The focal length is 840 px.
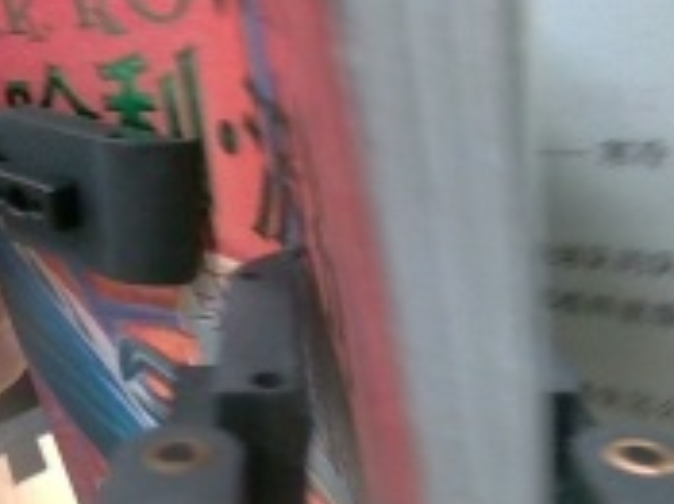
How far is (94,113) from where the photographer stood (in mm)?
138

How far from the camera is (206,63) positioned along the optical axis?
0.12m

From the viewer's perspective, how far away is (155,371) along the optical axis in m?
0.16

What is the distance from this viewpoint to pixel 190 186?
0.420 ft

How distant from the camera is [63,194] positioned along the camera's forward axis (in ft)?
0.41

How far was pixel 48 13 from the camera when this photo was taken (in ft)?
0.45

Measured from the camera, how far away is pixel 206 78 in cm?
12.2

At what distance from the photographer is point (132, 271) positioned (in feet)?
0.42

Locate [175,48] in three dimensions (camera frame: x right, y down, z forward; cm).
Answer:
(-2.4, -3.0, 12.3)

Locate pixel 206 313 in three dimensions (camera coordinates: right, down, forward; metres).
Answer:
(-0.023, 0.011, 0.142)

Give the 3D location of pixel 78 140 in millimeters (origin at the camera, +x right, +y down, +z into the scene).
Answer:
(-39, -17, 124)

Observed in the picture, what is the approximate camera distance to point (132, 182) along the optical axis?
0.401 feet
